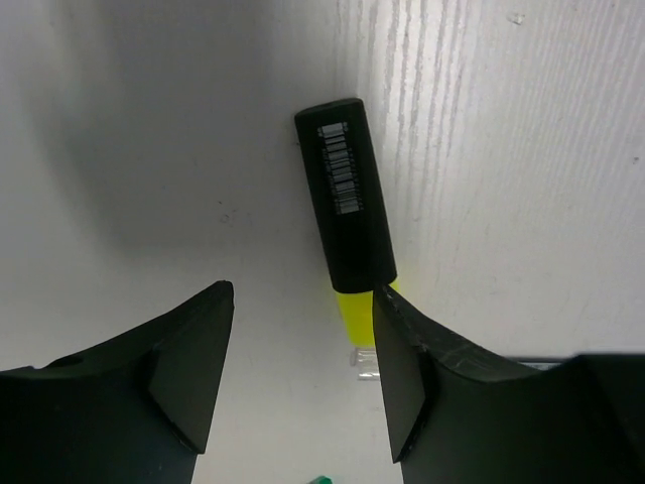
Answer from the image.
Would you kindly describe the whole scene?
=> A black, bar-shaped object with a barcode label and a bright yellow section lies on a pale, slightly marked surface. Two dark gripper fingers reach in from the lower corners, and the right one partly covers the yellow section. A small bit of something green shows at the bottom edge.
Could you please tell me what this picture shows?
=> It shows a black and yellow object, which looks like a highlighter, lying on a pale surface near two dark gripper fingers.
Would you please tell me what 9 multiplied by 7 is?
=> 63
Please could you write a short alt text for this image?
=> Dark gripper fingers beside a black and yellow object with a barcode on a pale surface.
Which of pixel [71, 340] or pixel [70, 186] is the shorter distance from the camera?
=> Pixel [70, 186]
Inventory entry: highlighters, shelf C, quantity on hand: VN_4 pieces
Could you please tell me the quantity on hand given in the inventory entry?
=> VN_4 pieces
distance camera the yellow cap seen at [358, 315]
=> 0.170 metres
